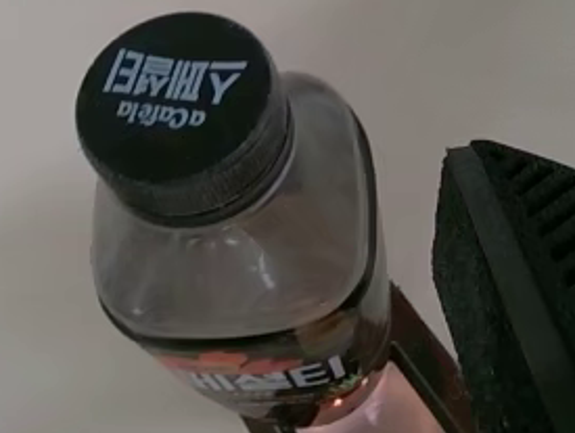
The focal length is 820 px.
est. distance point (295, 21) to the bottle @ (237, 231)	21.0 centimetres
point (396, 262) to point (193, 180) dist	17.4 centimetres
farther item, the bottle @ (237, 231) vs point (396, 262)	point (396, 262)
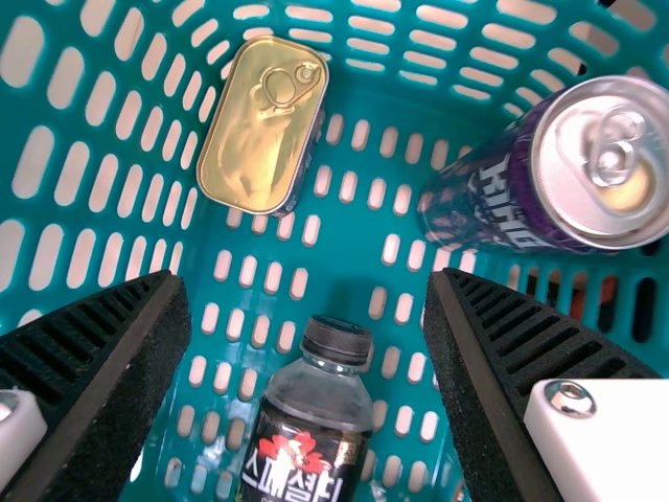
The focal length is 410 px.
est. distance the dark-capped bottle @ (303, 445) to point (111, 245)	13.7 centimetres
the purple drink can @ (553, 168) to point (102, 227) dist	18.1 centimetres
farther item, the purple drink can @ (553, 168) vs the gold-lidded tin @ (262, 126)	the gold-lidded tin
